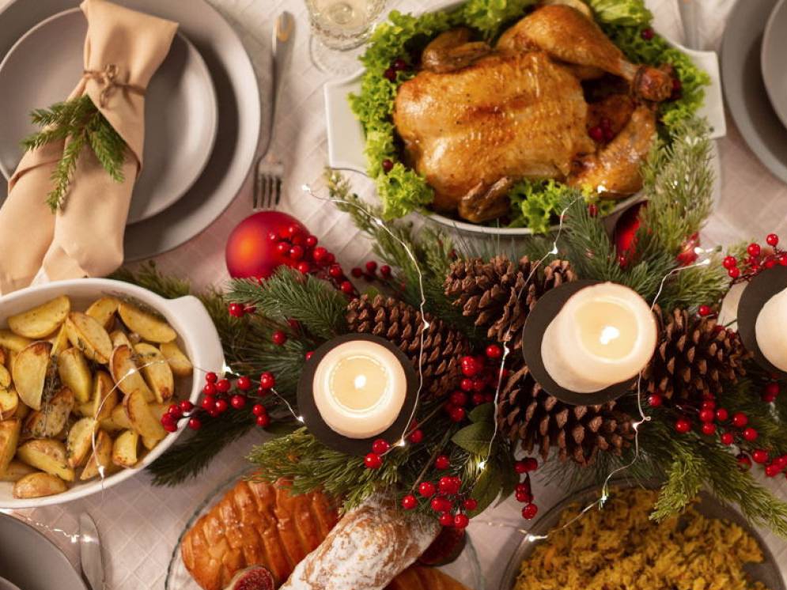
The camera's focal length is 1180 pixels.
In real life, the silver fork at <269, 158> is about 20.1 cm long.
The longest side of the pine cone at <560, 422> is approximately 11.8 cm.
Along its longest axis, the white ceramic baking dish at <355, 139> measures 39.5 cm.
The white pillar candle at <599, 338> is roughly 7.6 cm across.
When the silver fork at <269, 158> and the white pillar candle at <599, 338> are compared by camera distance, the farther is the silver fork.
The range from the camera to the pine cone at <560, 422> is 100.5 cm.
